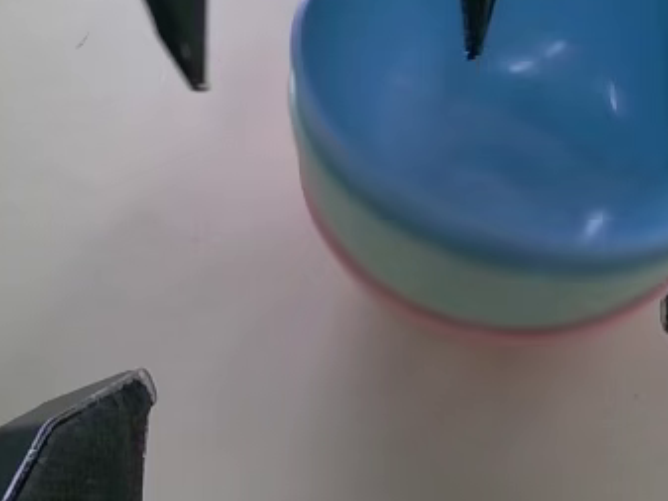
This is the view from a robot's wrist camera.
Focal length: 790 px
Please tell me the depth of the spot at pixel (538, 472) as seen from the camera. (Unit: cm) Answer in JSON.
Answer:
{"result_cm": 22.8}
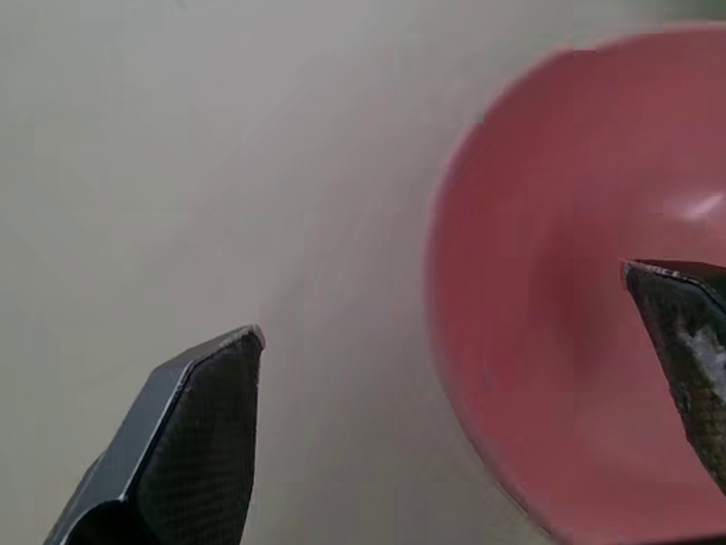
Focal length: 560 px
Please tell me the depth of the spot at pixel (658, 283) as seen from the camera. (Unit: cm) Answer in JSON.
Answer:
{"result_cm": 9.0}
